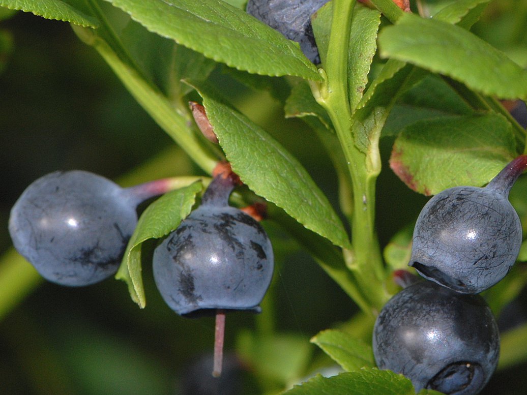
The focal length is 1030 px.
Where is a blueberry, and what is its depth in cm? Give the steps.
Pixel: (214, 263)
Edge pixels: (213, 374), (224, 177)
Size in pixels = sqrt((224 - 213)**2 + (374 - 177)**2) = 197 px
Actual size ~ 1.4 cm
Depth = focal length * actual size / size in pixels = 1030 * 1.4 / 197 = 7.3 cm
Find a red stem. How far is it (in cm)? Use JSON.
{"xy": [218, 342], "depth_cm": 7.6}
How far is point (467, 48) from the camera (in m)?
0.060
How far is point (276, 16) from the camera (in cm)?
7.4
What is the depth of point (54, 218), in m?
0.080
